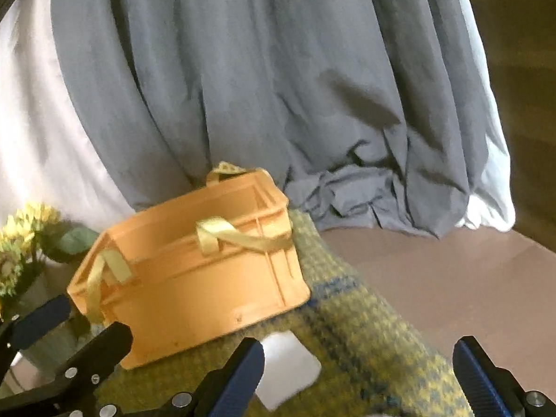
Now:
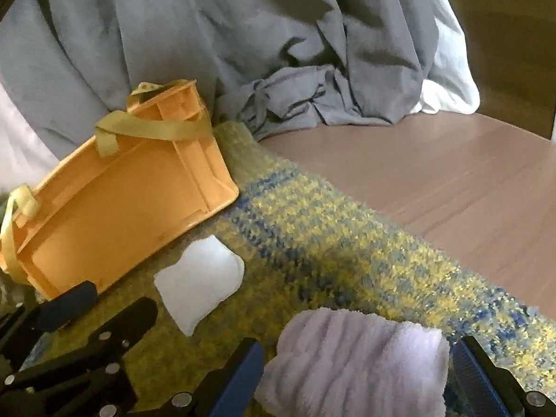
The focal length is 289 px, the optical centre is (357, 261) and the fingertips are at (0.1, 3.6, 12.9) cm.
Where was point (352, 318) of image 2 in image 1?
out of view
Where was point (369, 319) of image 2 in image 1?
out of view
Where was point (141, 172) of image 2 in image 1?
[231, 267]
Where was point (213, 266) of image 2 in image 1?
[295, 361]
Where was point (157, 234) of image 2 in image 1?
[236, 316]
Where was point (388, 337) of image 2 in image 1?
out of view
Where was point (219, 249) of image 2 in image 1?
[298, 347]
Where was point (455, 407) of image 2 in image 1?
out of view
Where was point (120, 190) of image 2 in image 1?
[210, 278]
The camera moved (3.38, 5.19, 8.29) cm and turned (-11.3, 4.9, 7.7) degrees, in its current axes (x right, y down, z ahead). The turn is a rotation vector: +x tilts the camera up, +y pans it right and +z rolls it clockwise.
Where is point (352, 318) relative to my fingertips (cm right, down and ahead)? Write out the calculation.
Match in image 1: out of view, so can't triangulate
Depth by eye: about 12.8 cm
Right of the camera = (x - centre x) * depth / focal length = (352 - 357) * 12.8 / 289 = -0.2 cm
Down from the camera = (y - centre y) * depth / focal length = (318 - 261) * 12.8 / 289 = 2.5 cm
Offset = (right, down, depth) - fingertips = (-0.2, 2.5, 12.8) - (0.1, 3.6, 12.9) = (-0.3, -1.1, -0.1) cm
Between the fingers? maybe
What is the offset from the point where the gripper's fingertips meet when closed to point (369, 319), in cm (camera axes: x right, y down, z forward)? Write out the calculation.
Match in image 1: out of view, so can't triangulate
Depth by eye: about 12.6 cm
Right of the camera = (x - centre x) * depth / focal length = (369 - 357) * 12.6 / 289 = 0.5 cm
Down from the camera = (y - centre y) * depth / focal length = (319 - 261) * 12.6 / 289 = 2.5 cm
Offset = (right, down, depth) - fingertips = (0.5, 2.5, 12.6) - (0.1, 3.6, 12.9) = (0.4, -1.1, -0.3) cm
Between the fingers? maybe
